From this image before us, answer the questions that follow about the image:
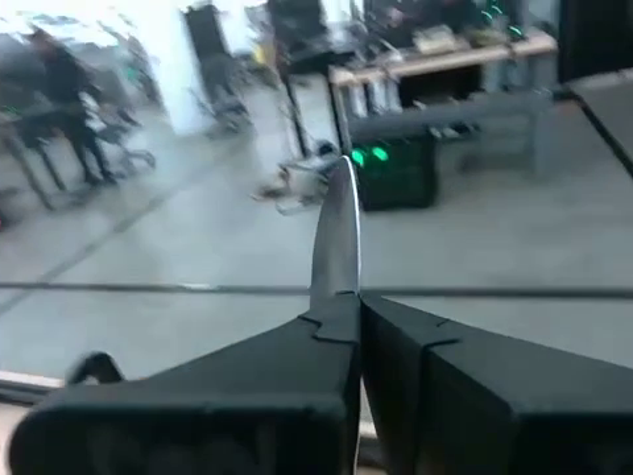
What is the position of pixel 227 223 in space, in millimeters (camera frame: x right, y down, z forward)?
(-641, -99, 3110)

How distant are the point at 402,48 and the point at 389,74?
0.824 feet

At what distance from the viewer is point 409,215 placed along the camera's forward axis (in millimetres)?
2660

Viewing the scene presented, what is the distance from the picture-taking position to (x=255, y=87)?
474.8 centimetres

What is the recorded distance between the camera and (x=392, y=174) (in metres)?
2.602

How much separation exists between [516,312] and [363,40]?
65.70 inches

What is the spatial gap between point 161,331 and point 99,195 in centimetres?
282.5

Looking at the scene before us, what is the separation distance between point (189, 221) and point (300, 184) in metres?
0.913

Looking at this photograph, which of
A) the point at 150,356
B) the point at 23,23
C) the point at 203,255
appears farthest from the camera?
the point at 23,23

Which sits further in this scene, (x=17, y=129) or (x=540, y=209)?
(x=17, y=129)

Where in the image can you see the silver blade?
(338, 238)

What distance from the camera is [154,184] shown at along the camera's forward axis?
14.118 ft

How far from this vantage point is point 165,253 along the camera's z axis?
2871 mm

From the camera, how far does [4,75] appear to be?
384.6cm

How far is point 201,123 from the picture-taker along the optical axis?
16.284 feet

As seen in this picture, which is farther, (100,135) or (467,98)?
(100,135)

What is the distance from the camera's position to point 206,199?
364.1cm

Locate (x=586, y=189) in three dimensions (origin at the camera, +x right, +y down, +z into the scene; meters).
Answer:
(1.571, -0.280, 2.483)
